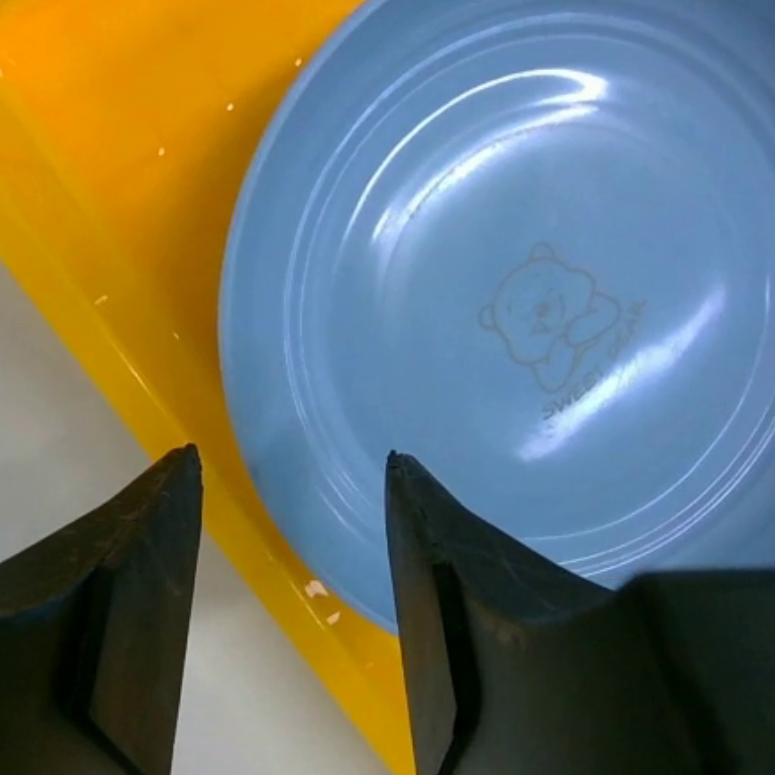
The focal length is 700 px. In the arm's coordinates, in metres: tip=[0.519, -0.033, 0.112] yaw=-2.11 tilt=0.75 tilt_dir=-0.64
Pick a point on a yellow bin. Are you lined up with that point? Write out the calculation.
Yellow bin: at (86, 95)
Going straight down, the gripper lands at: (290, 431)
Gap right in the image ≈ -0.059 m
Gap up in the image ≈ 0.097 m
Image right, in the arm's axes = (cos(yaw), sin(yaw)) = (cos(-2.11), sin(-2.11)) = (-0.513, -0.858)
Image up, in the arm's axes = (-sin(yaw), cos(yaw)) = (0.858, -0.513)
Move = gap right · image right + gap up · image up = -0.059 · (-0.513, -0.858) + 0.097 · (0.858, -0.513) = (0.113, 0.001) m
New position = tip + move = (0.519, -0.033) + (0.113, 0.001) = (0.632, -0.032) m
Length of the move = √(0.113² + 0.001²) = 0.113 m
Lined up (within 0.02 m)? 0.113 ≥ 0.02, so no
